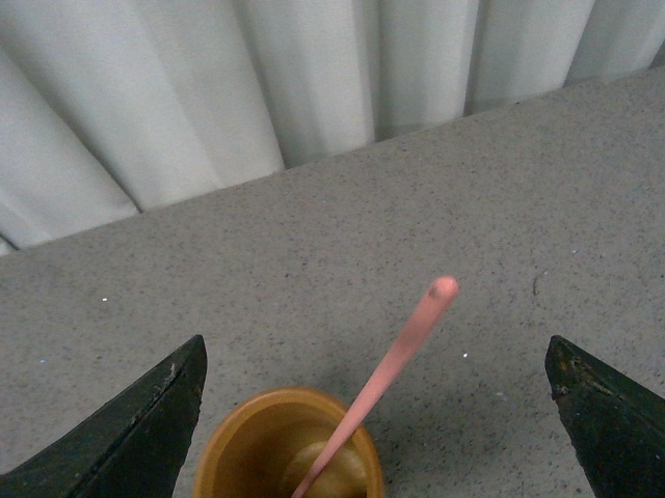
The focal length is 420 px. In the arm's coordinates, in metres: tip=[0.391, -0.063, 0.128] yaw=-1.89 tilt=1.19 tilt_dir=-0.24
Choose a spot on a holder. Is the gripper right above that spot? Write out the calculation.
Holder: at (231, 441)
Where the gripper would land: (409, 489)
Error right in the picture ≈ -0.077 m
Error up in the picture ≈ 0.005 m
Picture right, in the arm's axes = (cos(yaw), sin(yaw)) = (cos(-1.89), sin(-1.89)) = (-0.314, -0.949)
Picture up, in the arm's axes = (-sin(yaw), cos(yaw)) = (0.949, -0.314)
Move = error right * picture right + error up * picture up = -0.077 * (-0.314, -0.949) + 0.005 * (0.949, -0.314) = (0.029, 0.072) m
New position = tip + move = (0.391, -0.063) + (0.029, 0.072) = (0.420, 0.009) m
Distance to move = sqrt(0.029^2 + 0.072^2) = 0.078 m
Lined up (within 0.02 m)? 0.078 >= 0.02, so no
